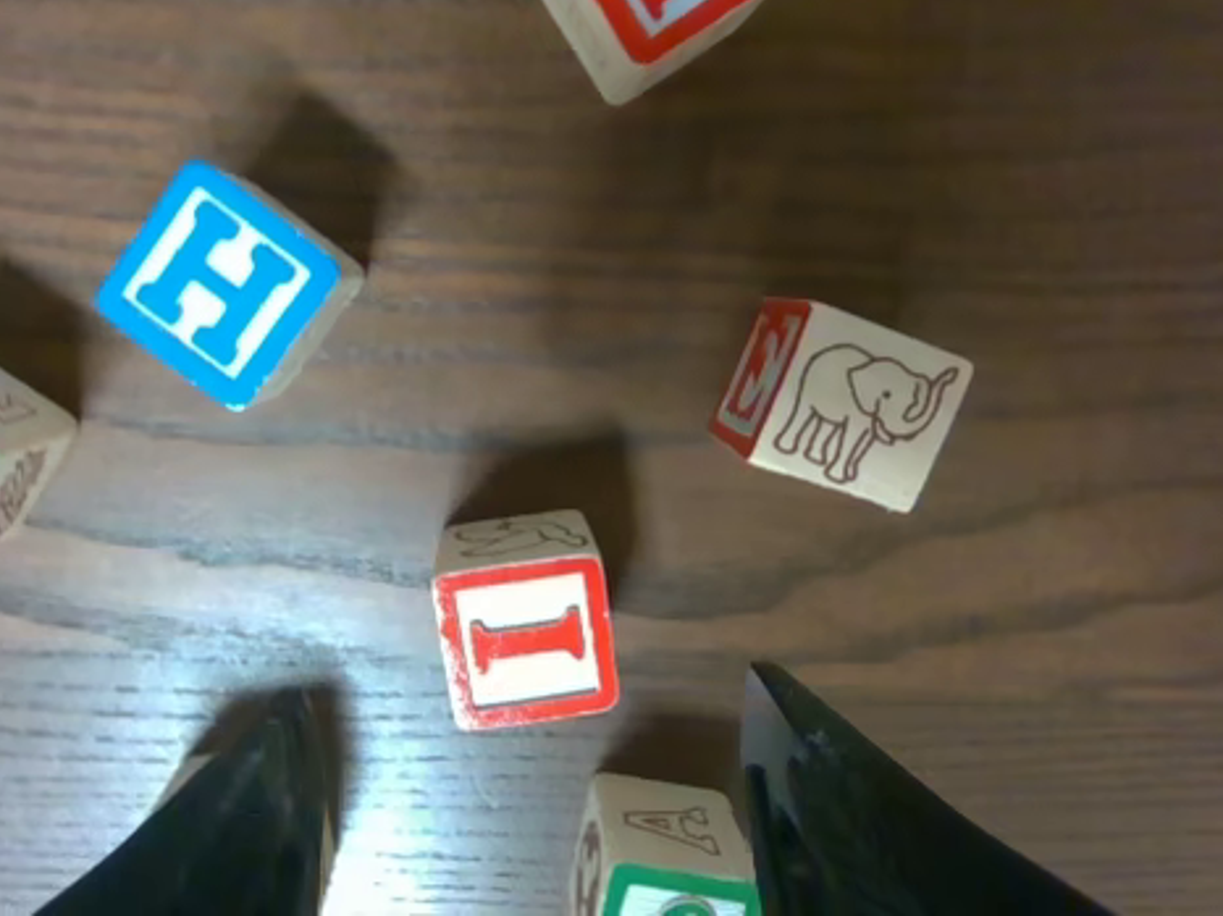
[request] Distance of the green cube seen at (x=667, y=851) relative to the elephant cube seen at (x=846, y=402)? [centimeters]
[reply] 9cm
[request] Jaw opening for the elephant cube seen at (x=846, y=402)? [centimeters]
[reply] 4cm
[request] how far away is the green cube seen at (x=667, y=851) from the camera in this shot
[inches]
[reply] 6in
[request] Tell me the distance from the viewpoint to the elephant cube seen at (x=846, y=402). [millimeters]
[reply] 143mm
